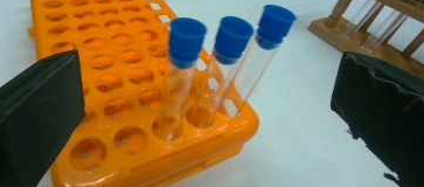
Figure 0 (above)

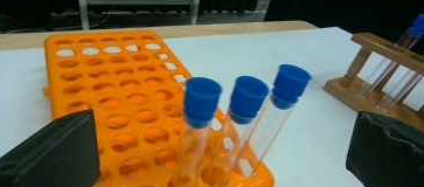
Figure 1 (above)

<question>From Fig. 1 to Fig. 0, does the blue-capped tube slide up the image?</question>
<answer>yes</answer>
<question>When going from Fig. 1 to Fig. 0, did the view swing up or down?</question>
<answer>down</answer>
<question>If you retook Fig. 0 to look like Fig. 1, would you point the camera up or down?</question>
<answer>up</answer>
